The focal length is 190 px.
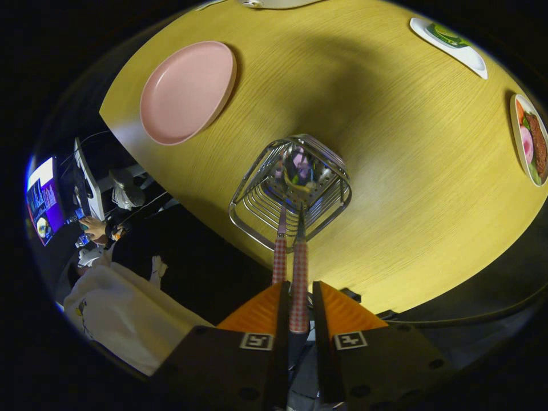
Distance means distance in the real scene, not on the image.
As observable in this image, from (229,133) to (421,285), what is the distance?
1.436 feet

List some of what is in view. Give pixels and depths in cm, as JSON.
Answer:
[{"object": "tabletop", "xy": [417, 188], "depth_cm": 17.8}]

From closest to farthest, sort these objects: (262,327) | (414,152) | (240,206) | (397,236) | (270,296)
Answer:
(262,327) → (270,296) → (414,152) → (397,236) → (240,206)

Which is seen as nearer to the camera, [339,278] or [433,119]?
[433,119]

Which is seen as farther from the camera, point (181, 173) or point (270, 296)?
point (181, 173)

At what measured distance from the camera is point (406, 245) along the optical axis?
0.711 feet

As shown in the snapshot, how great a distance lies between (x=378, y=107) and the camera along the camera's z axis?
0.508 ft

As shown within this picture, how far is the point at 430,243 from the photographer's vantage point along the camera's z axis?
0.658 ft

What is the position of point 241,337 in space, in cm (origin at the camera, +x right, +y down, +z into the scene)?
(-1.8, 6.7, 6.4)

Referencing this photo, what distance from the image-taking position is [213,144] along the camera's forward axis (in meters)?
0.240

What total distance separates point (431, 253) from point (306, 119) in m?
0.288

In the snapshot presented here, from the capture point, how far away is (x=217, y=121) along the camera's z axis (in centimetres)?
22.2

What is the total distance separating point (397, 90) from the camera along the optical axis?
135 millimetres

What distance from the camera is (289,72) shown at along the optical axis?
0.169 metres

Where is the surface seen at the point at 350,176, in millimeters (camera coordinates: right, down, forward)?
(88, -41, 205)

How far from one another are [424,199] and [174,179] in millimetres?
384

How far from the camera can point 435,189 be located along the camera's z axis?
0.553ft

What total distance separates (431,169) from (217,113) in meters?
0.276
